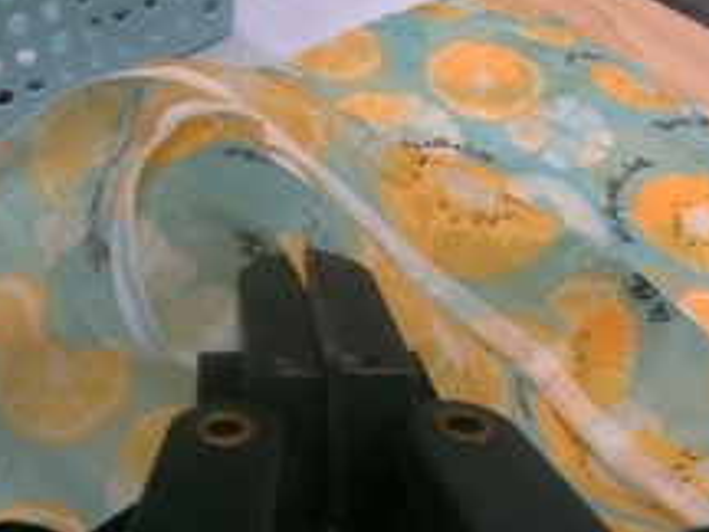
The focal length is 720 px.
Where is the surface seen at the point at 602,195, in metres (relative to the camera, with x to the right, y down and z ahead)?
(0.094, -0.027, 0.296)

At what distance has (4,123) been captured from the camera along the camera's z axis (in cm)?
28.2

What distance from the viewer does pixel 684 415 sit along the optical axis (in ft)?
0.79

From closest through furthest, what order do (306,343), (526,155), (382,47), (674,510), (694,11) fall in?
(306,343) < (674,510) < (526,155) < (382,47) < (694,11)

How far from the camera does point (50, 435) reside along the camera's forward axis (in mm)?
217

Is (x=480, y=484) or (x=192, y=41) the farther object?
(x=192, y=41)

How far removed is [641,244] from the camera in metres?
0.28

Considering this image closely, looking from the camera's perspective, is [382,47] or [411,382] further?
[382,47]

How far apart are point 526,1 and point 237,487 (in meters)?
0.40

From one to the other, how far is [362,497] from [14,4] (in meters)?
0.24

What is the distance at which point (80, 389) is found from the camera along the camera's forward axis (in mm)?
227

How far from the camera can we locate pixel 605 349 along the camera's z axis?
0.805ft

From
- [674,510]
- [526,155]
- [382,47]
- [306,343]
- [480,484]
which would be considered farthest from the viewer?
[382,47]

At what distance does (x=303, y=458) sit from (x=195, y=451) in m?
0.02

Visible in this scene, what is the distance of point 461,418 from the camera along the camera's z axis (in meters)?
0.08

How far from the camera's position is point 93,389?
22.7 centimetres

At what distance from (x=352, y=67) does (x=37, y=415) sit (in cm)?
20.2

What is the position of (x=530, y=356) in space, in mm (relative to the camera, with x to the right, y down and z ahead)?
(54, 29, 239)

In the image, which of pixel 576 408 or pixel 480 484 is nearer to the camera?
pixel 480 484

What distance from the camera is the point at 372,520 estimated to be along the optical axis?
3.30 inches

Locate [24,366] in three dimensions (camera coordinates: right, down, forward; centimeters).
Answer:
(-11.2, 3.4, 22.8)

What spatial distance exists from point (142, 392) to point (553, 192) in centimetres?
17.5

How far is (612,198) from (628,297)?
0.06m
